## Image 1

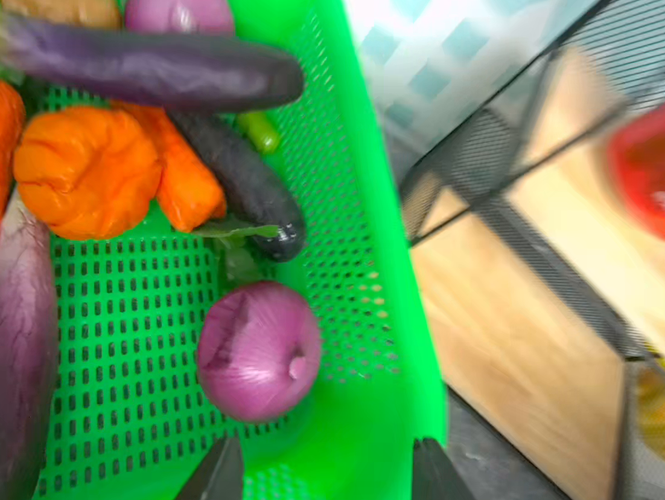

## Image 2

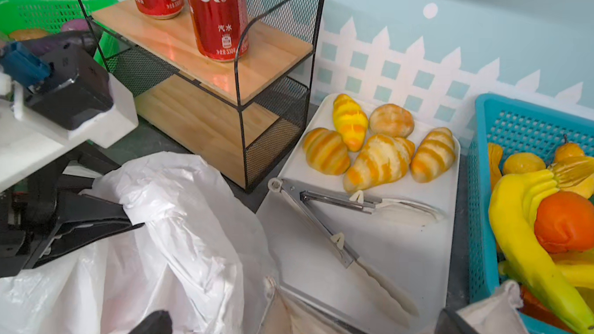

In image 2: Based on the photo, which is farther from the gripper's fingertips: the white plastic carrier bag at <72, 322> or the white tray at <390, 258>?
The white tray
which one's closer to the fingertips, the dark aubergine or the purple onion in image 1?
The purple onion
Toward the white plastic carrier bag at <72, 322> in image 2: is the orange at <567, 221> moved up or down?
Down
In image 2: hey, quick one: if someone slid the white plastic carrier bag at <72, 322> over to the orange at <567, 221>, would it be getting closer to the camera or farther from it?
Farther
